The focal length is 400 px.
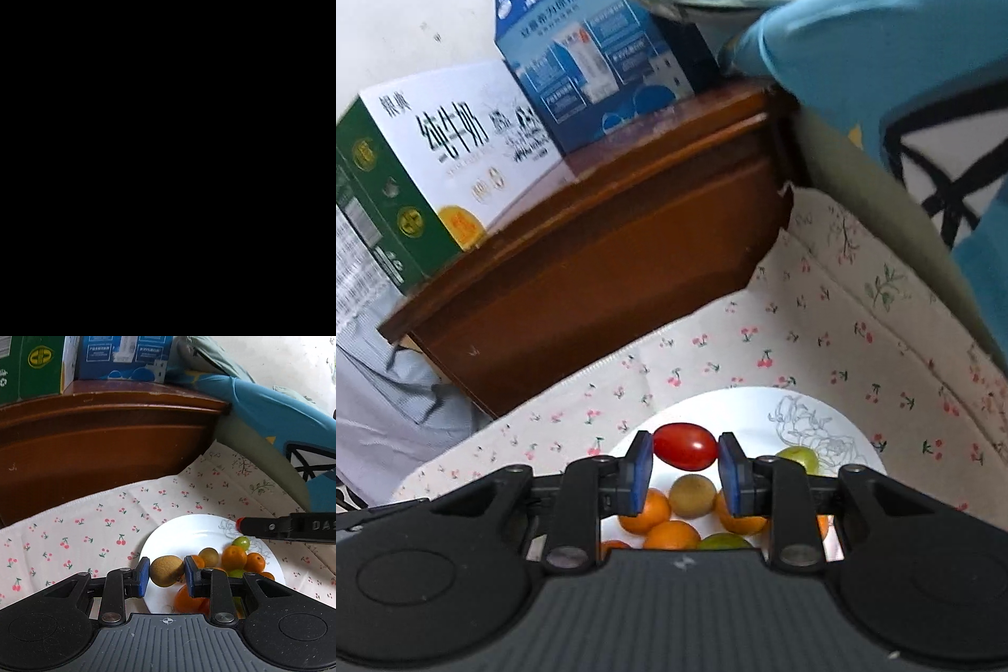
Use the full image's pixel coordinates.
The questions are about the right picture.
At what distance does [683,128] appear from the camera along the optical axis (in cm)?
27.4

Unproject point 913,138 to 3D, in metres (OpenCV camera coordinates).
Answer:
(0.097, -0.081, 0.124)

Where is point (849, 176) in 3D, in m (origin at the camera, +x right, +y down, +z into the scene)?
(0.113, -0.104, 0.222)

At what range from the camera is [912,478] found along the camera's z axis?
0.178m

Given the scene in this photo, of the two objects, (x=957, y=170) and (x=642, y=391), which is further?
(x=642, y=391)

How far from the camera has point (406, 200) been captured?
291 mm

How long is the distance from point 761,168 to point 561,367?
300 millimetres

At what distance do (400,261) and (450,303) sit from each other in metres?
0.073

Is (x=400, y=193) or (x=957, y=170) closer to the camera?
(x=957, y=170)

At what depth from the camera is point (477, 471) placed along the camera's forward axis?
0.363 metres

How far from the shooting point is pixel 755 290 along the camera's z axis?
350mm

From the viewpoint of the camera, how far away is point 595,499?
0.076 meters

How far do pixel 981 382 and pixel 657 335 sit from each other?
28.5 cm

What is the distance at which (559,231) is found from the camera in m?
0.335

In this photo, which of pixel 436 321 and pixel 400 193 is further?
pixel 436 321

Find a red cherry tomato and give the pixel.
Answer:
(685,446)

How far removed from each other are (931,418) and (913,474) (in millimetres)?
33

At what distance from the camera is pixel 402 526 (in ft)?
0.176
